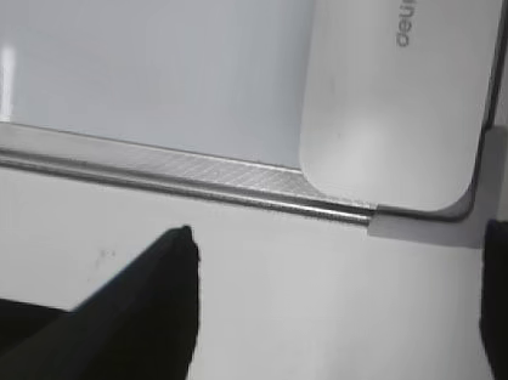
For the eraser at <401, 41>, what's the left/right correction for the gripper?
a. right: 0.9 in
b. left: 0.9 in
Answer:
a
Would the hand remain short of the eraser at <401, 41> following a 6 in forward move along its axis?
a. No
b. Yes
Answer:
a
